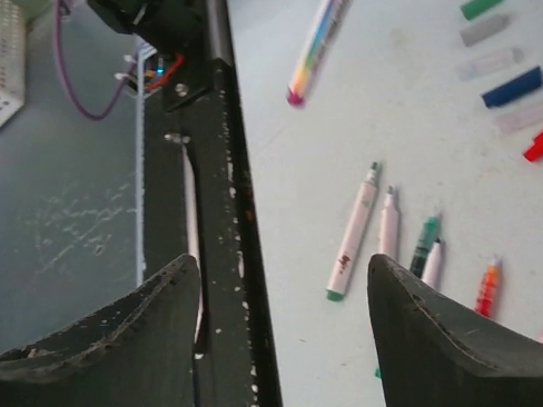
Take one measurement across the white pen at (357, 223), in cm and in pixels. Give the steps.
Physical span ~ 11.3 cm
Endpoints: (332, 300), (377, 163)
Span in the image = sqrt((377 - 332)**2 + (300 - 163)**2) = 144 px
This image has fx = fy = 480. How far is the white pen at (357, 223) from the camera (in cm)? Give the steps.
Depth = focal length * physical span / span in the image = 480 * 11.3 / 144 = 37.7 cm
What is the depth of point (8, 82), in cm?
76.0
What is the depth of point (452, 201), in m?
0.34
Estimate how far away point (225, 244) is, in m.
0.44
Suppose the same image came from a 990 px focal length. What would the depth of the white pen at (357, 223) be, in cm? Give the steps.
Depth = focal length * physical span / span in the image = 990 * 11.3 / 144 = 77.7 cm
